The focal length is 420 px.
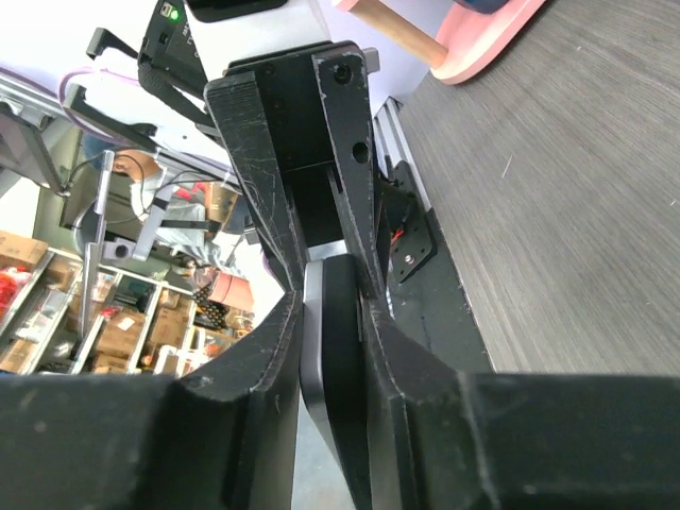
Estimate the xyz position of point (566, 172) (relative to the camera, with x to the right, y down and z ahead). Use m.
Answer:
(0.192, -0.070, 0.352)

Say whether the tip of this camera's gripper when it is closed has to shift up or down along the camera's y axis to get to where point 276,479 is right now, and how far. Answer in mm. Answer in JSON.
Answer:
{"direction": "down", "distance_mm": 28}

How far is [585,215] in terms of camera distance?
32.1 centimetres

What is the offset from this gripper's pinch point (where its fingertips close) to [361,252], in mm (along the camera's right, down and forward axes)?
(11, -19, 25)

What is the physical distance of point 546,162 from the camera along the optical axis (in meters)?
0.377

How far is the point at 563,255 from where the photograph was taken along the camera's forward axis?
326 millimetres

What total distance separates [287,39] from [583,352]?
0.271 m

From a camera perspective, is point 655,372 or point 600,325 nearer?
point 655,372

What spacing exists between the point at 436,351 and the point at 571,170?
0.676 feet

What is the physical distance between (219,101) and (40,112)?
2.432ft

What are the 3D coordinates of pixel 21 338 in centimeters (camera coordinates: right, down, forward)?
(-247.3, 64.9, 318.0)

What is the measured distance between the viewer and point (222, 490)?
0.059 meters

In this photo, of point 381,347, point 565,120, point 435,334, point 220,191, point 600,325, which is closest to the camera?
point 381,347

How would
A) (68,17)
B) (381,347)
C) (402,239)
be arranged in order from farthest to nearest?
(68,17) > (402,239) > (381,347)

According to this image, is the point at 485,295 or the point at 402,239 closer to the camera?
the point at 485,295

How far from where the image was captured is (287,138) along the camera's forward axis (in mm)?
195

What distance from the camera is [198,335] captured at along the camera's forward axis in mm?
3551

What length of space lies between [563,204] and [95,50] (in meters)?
0.468

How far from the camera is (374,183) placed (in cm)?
18.2

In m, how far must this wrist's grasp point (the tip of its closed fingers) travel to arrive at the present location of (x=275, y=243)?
0.042

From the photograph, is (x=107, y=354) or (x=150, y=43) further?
(x=107, y=354)

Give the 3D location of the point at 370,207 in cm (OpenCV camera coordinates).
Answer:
(1.2, -2.0, 17.7)

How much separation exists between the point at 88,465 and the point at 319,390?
0.309 ft

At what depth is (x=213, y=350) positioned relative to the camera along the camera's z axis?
3389mm

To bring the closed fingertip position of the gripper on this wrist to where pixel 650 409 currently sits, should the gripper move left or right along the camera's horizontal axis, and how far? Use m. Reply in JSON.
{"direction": "right", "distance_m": 0.027}

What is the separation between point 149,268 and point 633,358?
4444mm

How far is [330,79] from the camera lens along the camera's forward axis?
170 mm
